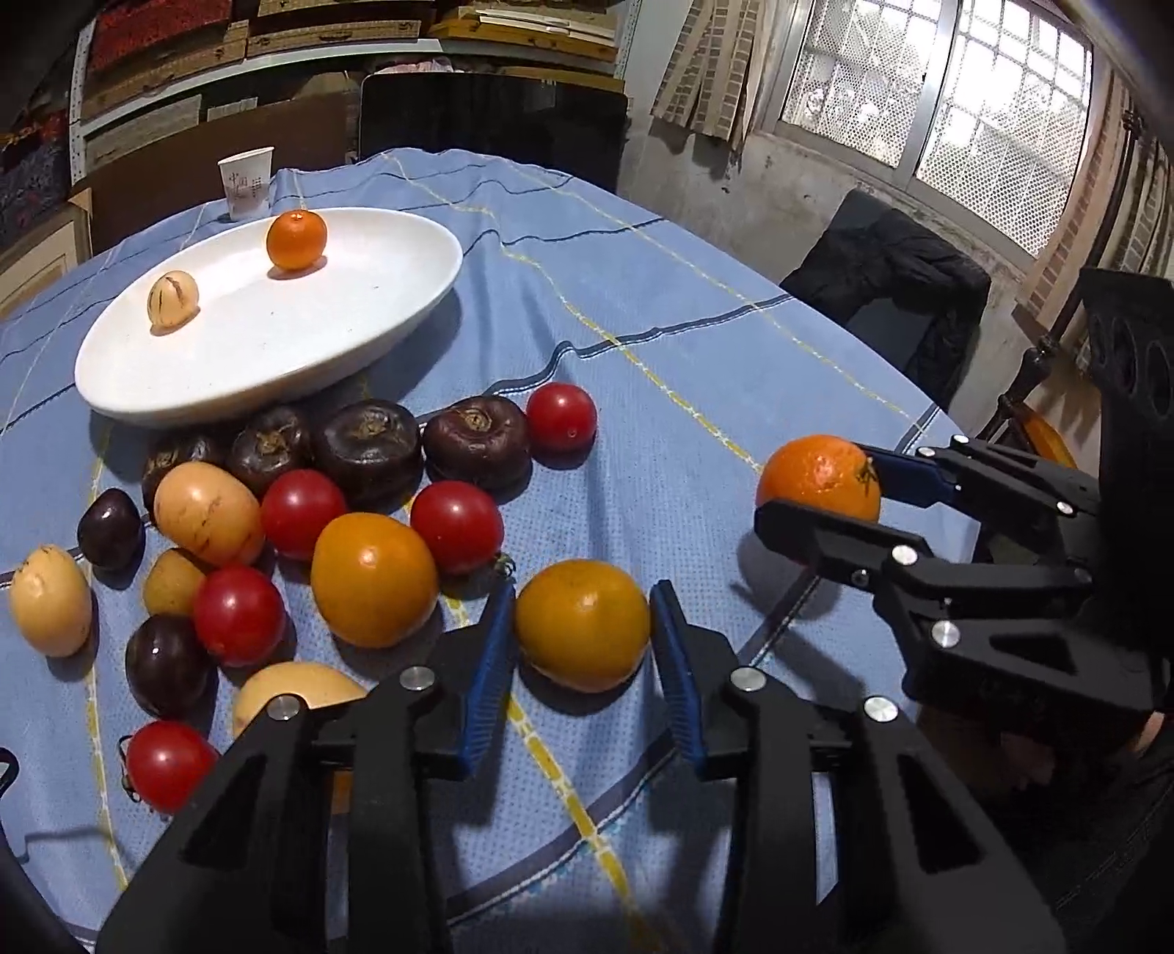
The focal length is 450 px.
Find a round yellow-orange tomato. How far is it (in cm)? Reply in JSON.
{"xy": [584, 624], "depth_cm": 10.6}
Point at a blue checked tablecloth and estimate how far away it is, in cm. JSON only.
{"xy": [661, 309], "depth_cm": 30.0}
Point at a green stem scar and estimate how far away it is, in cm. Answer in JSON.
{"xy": [867, 473], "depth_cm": 12.5}
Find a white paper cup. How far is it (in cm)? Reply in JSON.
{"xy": [246, 184], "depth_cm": 32.5}
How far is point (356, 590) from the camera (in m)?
0.10
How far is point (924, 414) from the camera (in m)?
0.27
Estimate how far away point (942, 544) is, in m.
0.19
